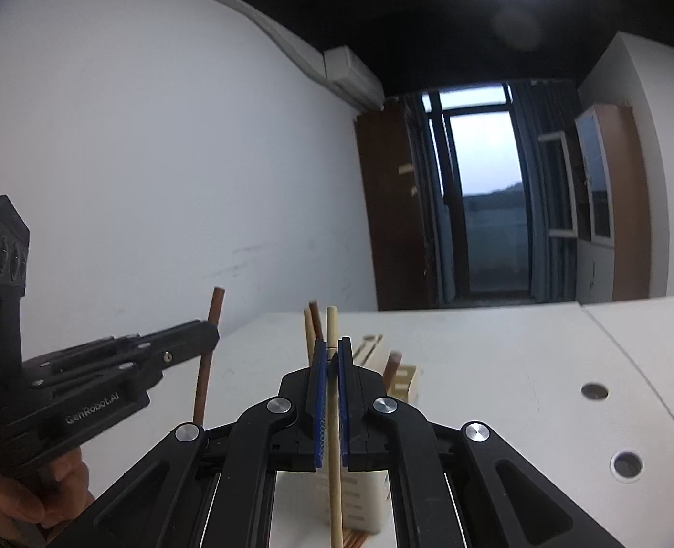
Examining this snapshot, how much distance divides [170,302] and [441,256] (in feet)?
8.44

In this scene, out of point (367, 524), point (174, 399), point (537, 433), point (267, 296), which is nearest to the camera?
point (367, 524)

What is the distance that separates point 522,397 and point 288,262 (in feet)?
3.75

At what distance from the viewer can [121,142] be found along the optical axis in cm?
63.7

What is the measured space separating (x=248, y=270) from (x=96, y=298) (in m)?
0.62

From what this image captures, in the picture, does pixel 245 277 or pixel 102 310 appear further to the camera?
pixel 245 277

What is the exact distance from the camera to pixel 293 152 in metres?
1.44

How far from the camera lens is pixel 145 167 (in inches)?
28.38

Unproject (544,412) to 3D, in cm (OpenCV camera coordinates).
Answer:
(31.3, 20.5, 32.3)

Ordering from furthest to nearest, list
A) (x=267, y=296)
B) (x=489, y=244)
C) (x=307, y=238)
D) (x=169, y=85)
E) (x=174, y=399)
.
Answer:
(x=489, y=244)
(x=307, y=238)
(x=267, y=296)
(x=169, y=85)
(x=174, y=399)

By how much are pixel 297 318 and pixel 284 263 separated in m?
0.40

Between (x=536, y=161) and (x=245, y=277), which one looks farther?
(x=536, y=161)

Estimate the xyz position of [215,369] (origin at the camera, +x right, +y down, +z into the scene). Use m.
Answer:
(-0.308, 0.240, 0.674)

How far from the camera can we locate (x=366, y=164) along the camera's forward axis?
2.16 m

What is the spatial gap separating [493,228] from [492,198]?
12.09 inches

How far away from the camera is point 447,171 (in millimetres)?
2726

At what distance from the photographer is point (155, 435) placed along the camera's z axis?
404 millimetres

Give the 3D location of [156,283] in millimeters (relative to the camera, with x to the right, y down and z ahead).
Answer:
(-541, 24, 761)

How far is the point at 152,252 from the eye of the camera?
2.470 feet

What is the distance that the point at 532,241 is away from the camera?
2.41m

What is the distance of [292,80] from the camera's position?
1431mm

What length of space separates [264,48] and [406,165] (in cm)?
129.0

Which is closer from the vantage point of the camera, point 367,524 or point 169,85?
point 367,524
